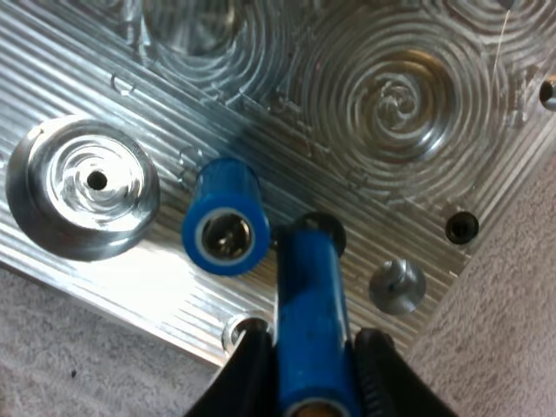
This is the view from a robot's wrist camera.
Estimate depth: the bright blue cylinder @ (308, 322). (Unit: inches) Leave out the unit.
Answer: 4.1
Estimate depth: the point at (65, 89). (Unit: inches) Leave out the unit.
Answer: 5.5
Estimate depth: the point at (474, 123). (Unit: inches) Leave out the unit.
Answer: 6.1
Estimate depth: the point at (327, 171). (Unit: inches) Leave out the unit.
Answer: 6.0
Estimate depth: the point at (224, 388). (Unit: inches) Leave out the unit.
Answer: 3.1
